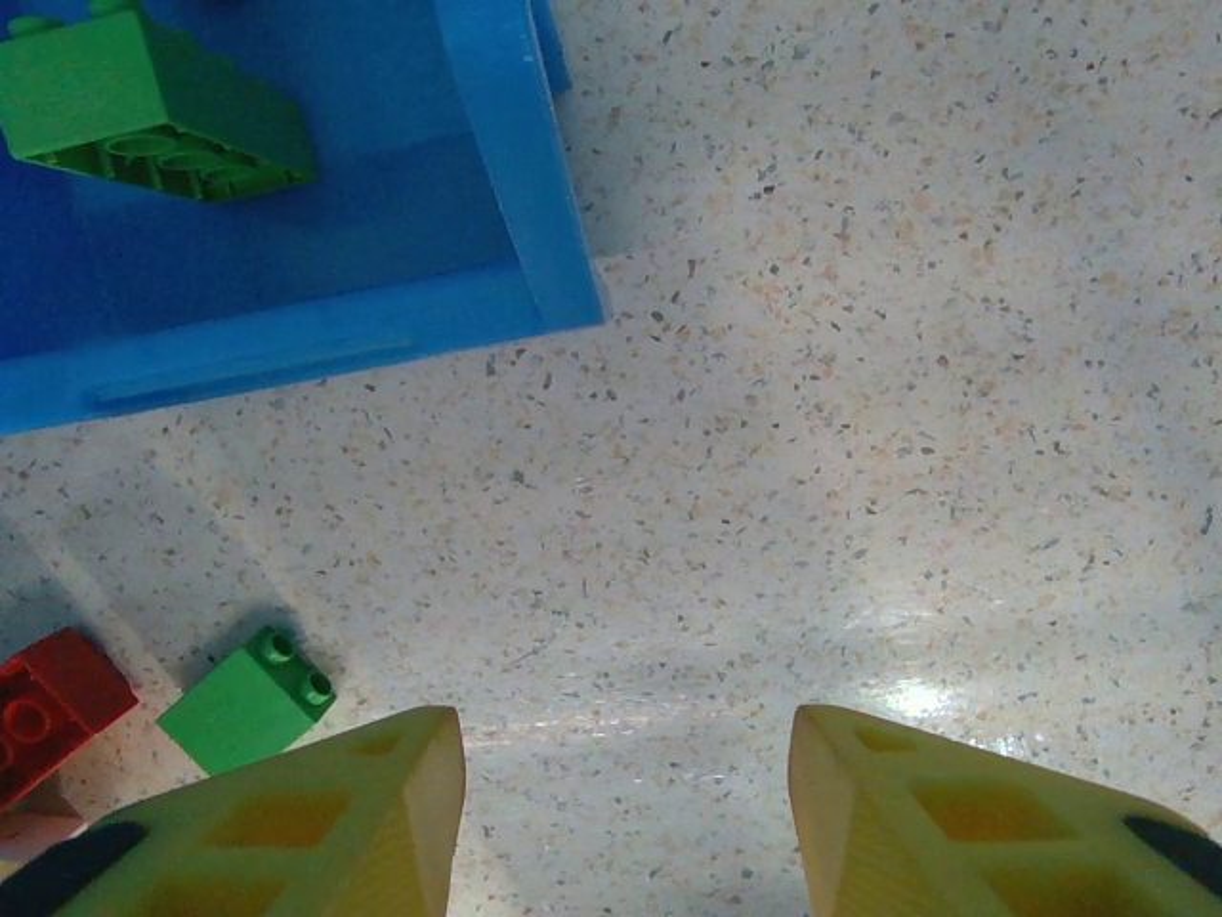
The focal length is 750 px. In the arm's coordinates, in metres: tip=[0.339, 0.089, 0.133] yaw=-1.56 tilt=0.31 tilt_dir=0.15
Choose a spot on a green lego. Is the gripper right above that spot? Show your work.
Green lego: pixel (111, 96)
Spot straight below the gripper: (641, 522)
Error right in the picture ≈ -0.093 m
Error up in the picture ≈ 0.095 m
Picture right, in the arm's axes = (cos(yaw), sin(yaw)) = (cos(-1.56), sin(-1.56)) = (0.011, -1.000)
Picture up, in the arm's axes = (-sin(yaw), cos(yaw)) = (1.000, 0.011)
Move = error right · picture right + error up · picture up = -0.093 · (0.011, -1.000) + 0.095 · (1.000, 0.011) = (0.094, 0.094) m
New position = tip + move = (0.339, 0.089) + (0.094, 0.094) = (0.433, 0.183) m
Distance to move = √(0.094² + 0.094²) = 0.133 m
Lined up (within 0.02 m)? 0.133 ≥ 0.02, so no
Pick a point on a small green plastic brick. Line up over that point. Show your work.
Small green plastic brick: pixel (264, 696)
Spot straight below the gripper: (641, 522)
Error right in the picture ≈ -0.108 m
Error up in the picture ≈ -0.048 m
Picture right, in the arm's axes = (cos(yaw), sin(yaw)) = (cos(-1.56), sin(-1.56)) = (0.011, -1.000)
Picture up, in the arm's axes = (-sin(yaw), cos(yaw)) = (1.000, 0.011)
Move = error right · picture right + error up · picture up = -0.108 · (0.011, -1.000) + (-0.048) · (1.000, 0.011) = (-0.049, 0.107) m
New position = tip + move = (0.339, 0.089) + (-0.049, 0.107) = (0.290, 0.196) m
Distance to move = √((-0.049)² + 0.107²) = 0.118 m
Lined up before moving (within 0.02 m)? 0.118 ≥ 0.02, so no
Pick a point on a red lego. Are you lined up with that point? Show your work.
Red lego: pixel (65, 692)
Spot straight below the gripper: (641, 522)
Error right in the picture ≈ -0.162 m
Error up in the picture ≈ -0.045 m
Picture right, in the arm's axes = (cos(yaw), sin(yaw)) = (cos(-1.56), sin(-1.56)) = (0.011, -1.000)
Picture up, in the arm's axes = (-sin(yaw), cos(yaw)) = (1.000, 0.011)
Move = error right · picture right + error up · picture up = -0.162 · (0.011, -1.000) + (-0.045) · (1.000, 0.011) = (-0.047, 0.162) m
New position = tip + move = (0.339, 0.089) + (-0.047, 0.162) = (0.292, 0.251) m
Distance to move = √((-0.047)² + 0.162²) = 0.169 m
Lined up (within 0.02 m)? 0.169 ≥ 0.02, so no
